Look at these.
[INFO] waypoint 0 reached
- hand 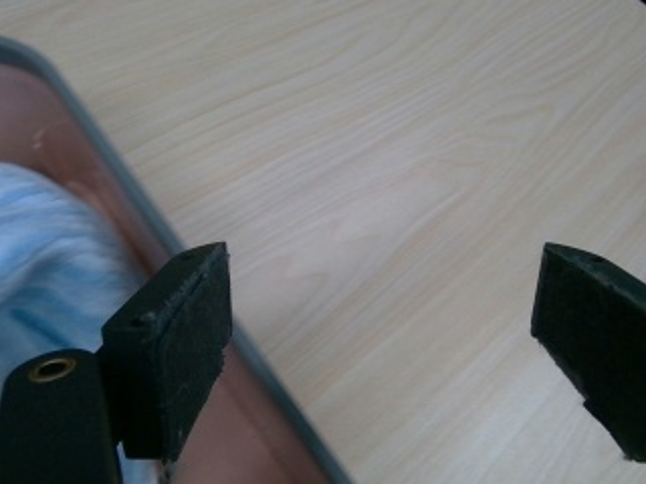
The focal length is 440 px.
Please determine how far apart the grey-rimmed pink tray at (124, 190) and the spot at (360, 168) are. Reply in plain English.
Approximately 16.2 centimetres.
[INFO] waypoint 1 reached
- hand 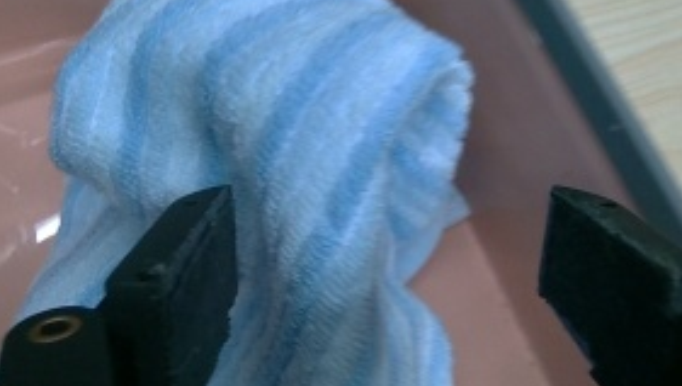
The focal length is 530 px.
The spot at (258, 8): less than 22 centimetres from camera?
yep
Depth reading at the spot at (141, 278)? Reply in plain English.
Somewhere near 6.9 centimetres.
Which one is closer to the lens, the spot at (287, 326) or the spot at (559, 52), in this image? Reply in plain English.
The spot at (287, 326), I think.
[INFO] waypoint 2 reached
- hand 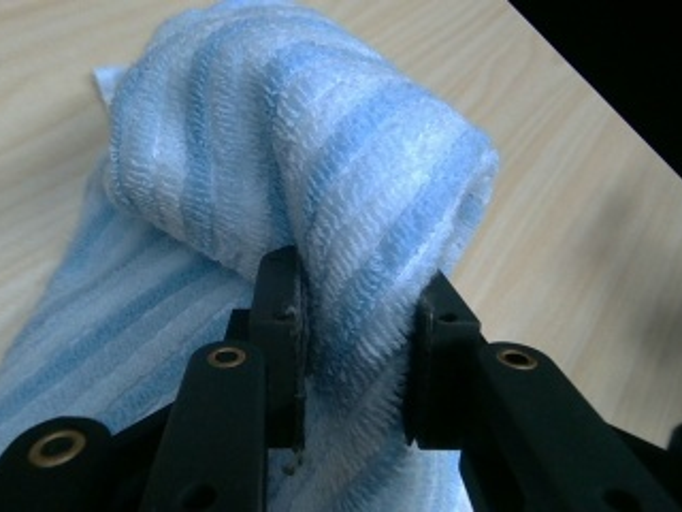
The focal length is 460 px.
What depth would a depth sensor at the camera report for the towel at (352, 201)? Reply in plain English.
The towel at (352, 201) sits about 8.6 centimetres away.
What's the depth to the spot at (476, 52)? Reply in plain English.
Estimated at 29.9 centimetres.
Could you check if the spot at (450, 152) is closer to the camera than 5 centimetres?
nope
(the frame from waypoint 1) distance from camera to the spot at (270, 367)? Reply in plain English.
It's about 12.0 centimetres away.
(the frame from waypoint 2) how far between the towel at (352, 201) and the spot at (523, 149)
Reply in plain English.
Looks like 22.4 centimetres.
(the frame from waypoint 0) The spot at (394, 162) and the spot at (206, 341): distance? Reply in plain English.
Estimated: 23.3 centimetres.
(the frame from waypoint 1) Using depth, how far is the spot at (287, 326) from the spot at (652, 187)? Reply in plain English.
The distance is about 9.2 centimetres.
